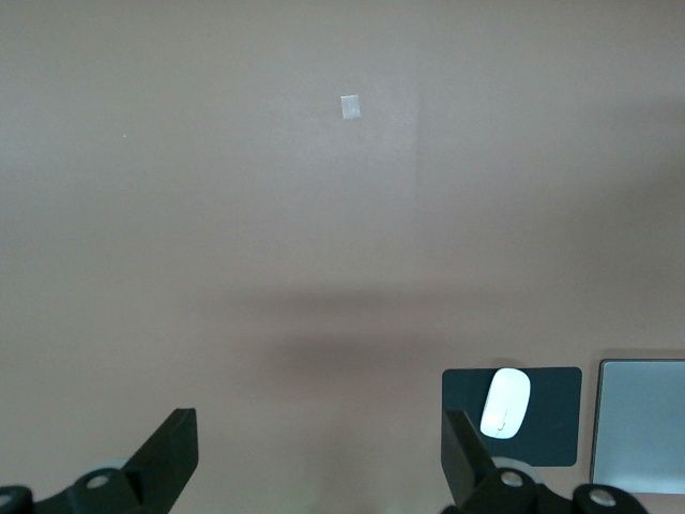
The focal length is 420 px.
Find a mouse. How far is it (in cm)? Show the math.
Position in the image: (505, 409)
Edge pixels: (487, 398), (525, 409)
Size in pixels = √((525 − 487)² + (409 − 398)²) = 40 px
Actual size ≈ 5.7 cm
Depth = focal length × actual size ÷ size in pixels = 420 × 5.7 ÷ 40 = 59.9 cm
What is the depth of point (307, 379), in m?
0.634
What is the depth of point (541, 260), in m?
0.591
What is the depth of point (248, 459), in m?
0.660
